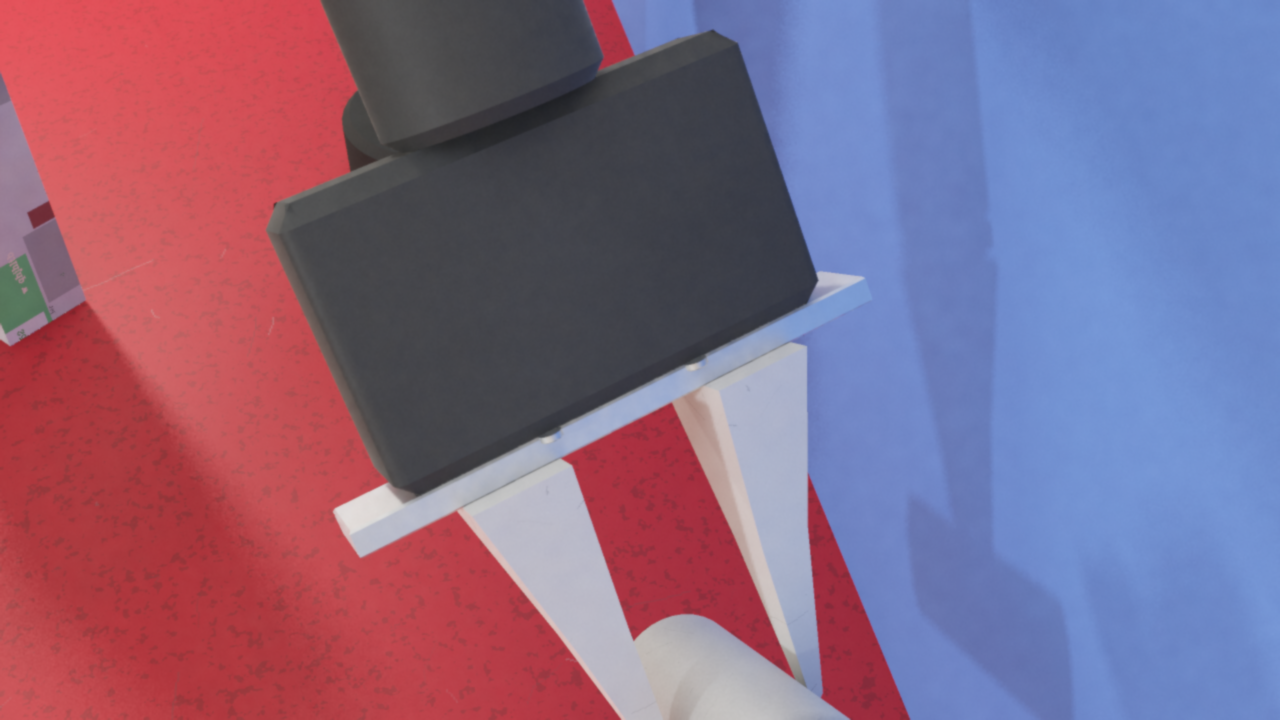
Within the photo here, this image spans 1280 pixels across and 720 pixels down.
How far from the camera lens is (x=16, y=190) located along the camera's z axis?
506 mm

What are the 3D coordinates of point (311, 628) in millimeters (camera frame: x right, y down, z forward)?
(-109, 89, 436)

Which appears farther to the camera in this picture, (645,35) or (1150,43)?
(645,35)

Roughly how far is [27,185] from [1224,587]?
45.3 cm

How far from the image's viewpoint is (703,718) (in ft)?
0.930

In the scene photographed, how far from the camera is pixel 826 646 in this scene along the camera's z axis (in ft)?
1.418

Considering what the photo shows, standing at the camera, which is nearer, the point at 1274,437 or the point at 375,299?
the point at 1274,437

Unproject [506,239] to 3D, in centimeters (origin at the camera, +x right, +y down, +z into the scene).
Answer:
(-2.5, -2.3, 24.8)

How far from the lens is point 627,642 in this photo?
275 mm

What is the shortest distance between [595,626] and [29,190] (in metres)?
0.353

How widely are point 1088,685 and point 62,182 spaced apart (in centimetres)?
52.0

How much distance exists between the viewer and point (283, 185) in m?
0.617

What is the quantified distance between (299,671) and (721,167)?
24.8 centimetres

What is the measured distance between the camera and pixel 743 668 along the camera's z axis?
0.293 metres

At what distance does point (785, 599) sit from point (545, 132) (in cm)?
11.6

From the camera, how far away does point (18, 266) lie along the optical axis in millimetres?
521

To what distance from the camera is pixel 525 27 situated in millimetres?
233

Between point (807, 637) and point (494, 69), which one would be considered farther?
point (807, 637)

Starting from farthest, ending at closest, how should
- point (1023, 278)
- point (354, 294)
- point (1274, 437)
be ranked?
point (1023, 278)
point (354, 294)
point (1274, 437)

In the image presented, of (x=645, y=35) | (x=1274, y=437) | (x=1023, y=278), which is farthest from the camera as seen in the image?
(x=645, y=35)

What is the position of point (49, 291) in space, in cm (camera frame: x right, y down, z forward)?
(-24.3, -2.8, 53.8)

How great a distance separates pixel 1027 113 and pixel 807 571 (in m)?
0.110

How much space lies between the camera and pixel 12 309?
1.731 ft
